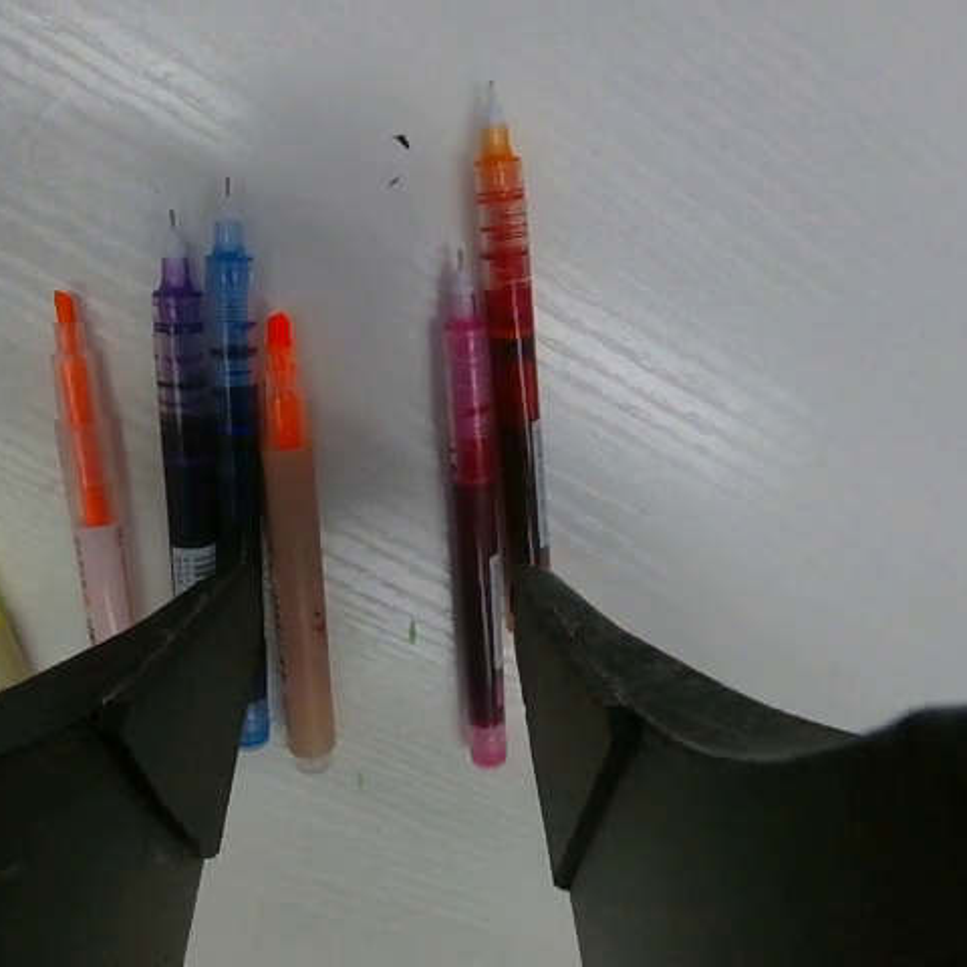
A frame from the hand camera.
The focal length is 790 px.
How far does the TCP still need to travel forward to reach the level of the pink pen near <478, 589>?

1.2 centimetres

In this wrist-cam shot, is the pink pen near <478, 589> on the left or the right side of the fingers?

Right

